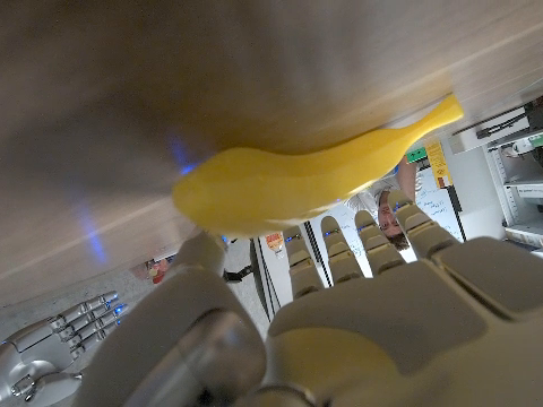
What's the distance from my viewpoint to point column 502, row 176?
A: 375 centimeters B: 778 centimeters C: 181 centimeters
C
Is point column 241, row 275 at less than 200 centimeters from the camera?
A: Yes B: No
A
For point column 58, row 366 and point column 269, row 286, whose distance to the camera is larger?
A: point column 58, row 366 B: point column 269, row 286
B
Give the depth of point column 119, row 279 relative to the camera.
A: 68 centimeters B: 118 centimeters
B
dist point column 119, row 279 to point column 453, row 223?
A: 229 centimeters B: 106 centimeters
A
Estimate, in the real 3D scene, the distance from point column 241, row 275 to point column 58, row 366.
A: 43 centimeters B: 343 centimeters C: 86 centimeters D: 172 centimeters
C
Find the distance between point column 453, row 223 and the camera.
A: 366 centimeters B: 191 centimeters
B
